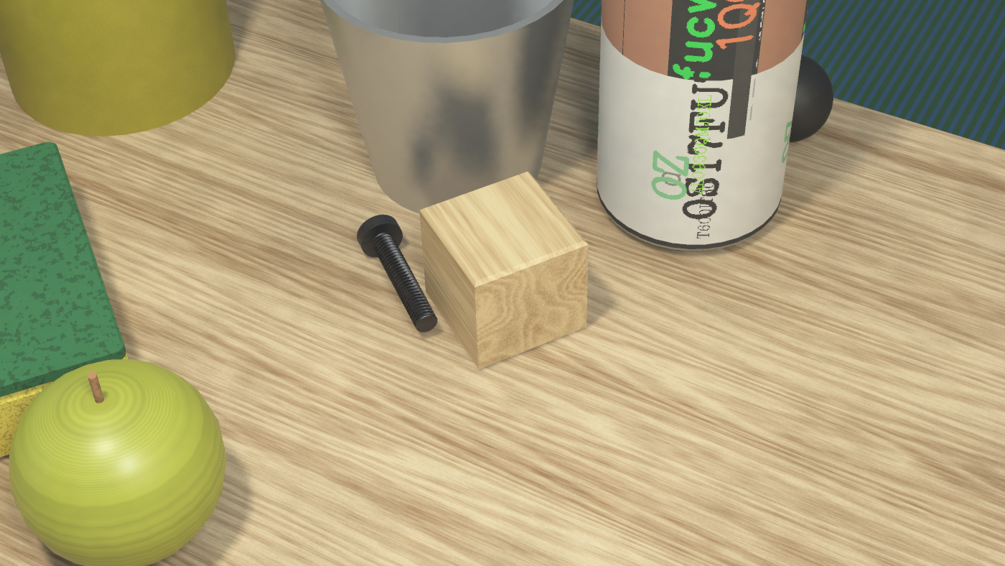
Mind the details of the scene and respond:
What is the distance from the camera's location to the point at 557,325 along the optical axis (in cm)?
51.7

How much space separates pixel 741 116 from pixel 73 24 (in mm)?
241

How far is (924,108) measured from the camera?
1.992 metres

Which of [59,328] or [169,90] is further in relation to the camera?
[169,90]

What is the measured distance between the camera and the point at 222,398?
0.507 m

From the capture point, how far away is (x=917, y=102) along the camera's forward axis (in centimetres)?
200.1

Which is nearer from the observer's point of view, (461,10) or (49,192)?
(49,192)

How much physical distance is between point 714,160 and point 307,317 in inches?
5.72

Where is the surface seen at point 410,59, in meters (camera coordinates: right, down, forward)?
(-0.029, -0.071, 0.502)

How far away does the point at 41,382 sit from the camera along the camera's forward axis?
1.561 feet

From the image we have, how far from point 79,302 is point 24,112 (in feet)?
0.490

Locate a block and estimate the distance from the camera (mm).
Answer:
(505,268), 489 mm

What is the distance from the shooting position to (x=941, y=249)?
549 millimetres

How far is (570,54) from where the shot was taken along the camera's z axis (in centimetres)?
63.2

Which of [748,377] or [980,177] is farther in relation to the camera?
[980,177]

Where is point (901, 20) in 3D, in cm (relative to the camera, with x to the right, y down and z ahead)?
(53.6, -35.3, 212.5)

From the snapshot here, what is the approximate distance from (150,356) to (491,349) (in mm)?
113

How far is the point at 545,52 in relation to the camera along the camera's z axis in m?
0.519
